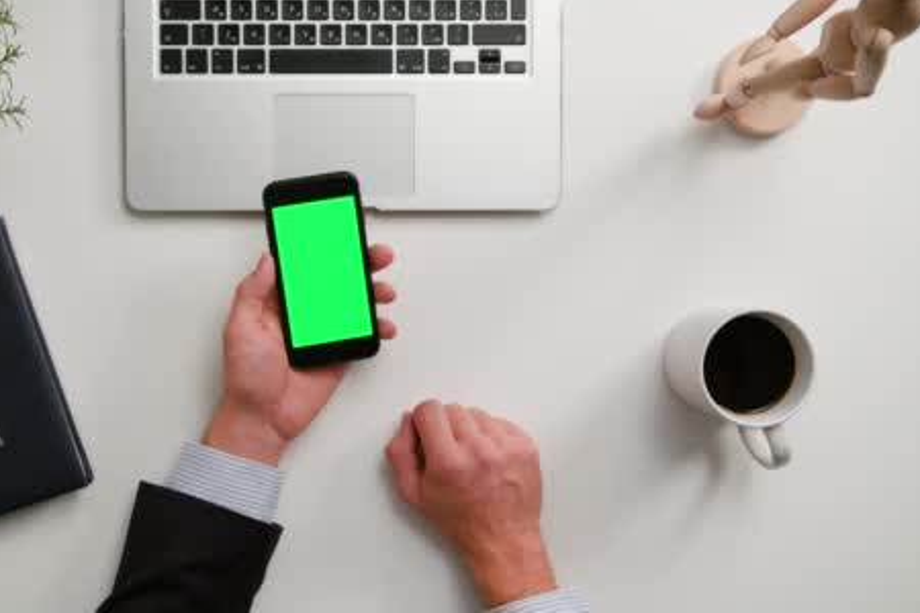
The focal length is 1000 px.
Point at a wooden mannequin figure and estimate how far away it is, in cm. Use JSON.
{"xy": [845, 39], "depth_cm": 60.2}
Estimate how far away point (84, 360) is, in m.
0.752
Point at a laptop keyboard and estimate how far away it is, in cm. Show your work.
Pixel: (342, 3)
Edge pixels: (158, 3), (526, 3)
Size in pixels = 526 − 158 = 368 px
Physical size ≈ 27.1 cm
Distance from the camera = focal length × physical size ÷ size in pixels = 1000 × 27.1 ÷ 368 = 73.6 cm
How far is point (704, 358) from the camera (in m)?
0.702
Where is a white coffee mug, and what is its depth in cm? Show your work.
Pixel: (698, 391)
Edge pixels: (679, 323), (792, 452)
Size in pixels = √((792 − 679)² + (452 − 323)²) = 171 px
Physical size ≈ 12.1 cm
Distance from the camera = focal length × physical size ÷ size in pixels = 1000 × 12.1 ÷ 171 = 70.8 cm
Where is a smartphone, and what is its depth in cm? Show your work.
Pixel: (322, 268)
Edge pixels: (309, 176), (336, 362)
Size in pixels = √((336 − 309)² + (362 − 176)²) = 188 px
Physical size ≈ 13.6 cm
Distance from the camera = focal length × physical size ÷ size in pixels = 1000 × 13.6 ÷ 188 = 72.3 cm
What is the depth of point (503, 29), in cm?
73.6
